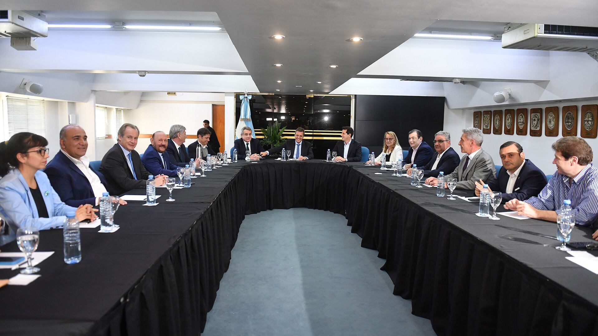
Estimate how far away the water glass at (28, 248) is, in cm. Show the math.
Opposite edges: (27, 227), (28, 274)
True size ≈ 17.5 cm
Apparent size = sqrt((28 - 27)^2 + (274 - 227)^2) = 47 px
Focal length ≈ 380 px
Depth = focal length * true size / apparent size = 380 * 17.5 / 47 = 141.5 cm
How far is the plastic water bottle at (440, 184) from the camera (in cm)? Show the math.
Opposite edges: (440, 171), (440, 197)
True size ≈ 21.9 cm
Apparent size = 197 - 171 = 26 px
Depth = focal length * true size / apparent size = 380 * 21.9 / 26 = 320.1 cm
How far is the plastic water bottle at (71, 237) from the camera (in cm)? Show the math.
Opposite edges: (71, 211), (73, 264)
True size ≈ 21.2 cm
Apparent size = sqrt((73 - 71)^2 + (264 - 211)^2) = 53 px
Depth = focal length * true size / apparent size = 380 * 21.2 / 53 = 152.0 cm
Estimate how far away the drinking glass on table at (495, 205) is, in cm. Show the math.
Opposite edges: (496, 192), (494, 220)
True size ≈ 17.6 cm
Apparent size = sqrt((496 - 494)^2 + (220 - 192)^2) = 28 px
Depth = focal length * true size / apparent size = 380 * 17.6 / 28 = 238.9 cm
